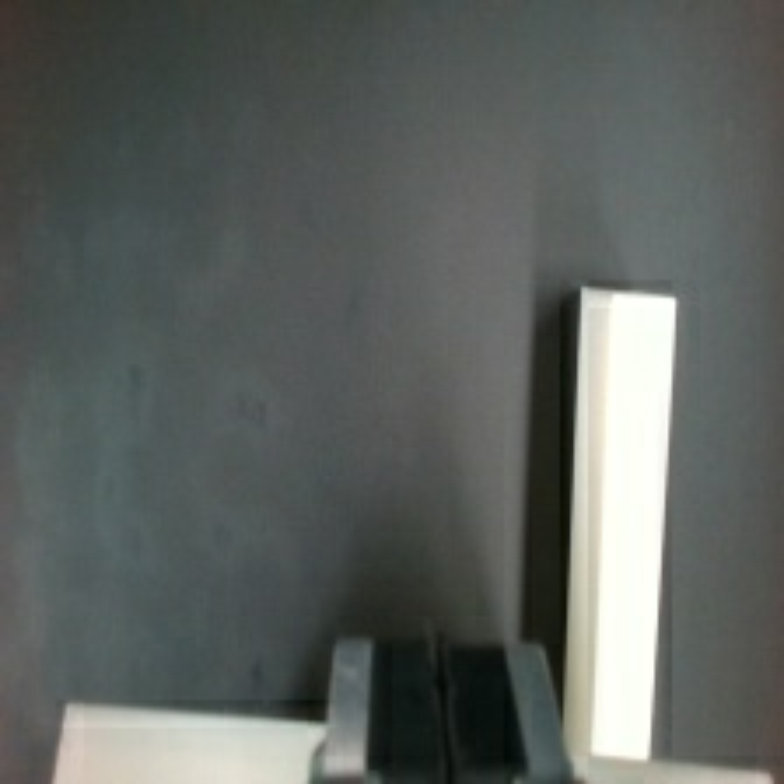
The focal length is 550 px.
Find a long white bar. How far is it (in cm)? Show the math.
Pixel: (624, 526)
Endpoints: (573, 522), (663, 526)
Span in the image = sqrt((663 - 573)^2 + (526 - 522)^2) = 90 px
Physical span: about 3.2 cm
Distance from the camera = focal length * physical span / span in the image = 550 * 3.2 / 90 = 19.6 cm
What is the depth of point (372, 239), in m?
0.207
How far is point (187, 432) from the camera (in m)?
0.211
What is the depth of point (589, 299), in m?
0.202
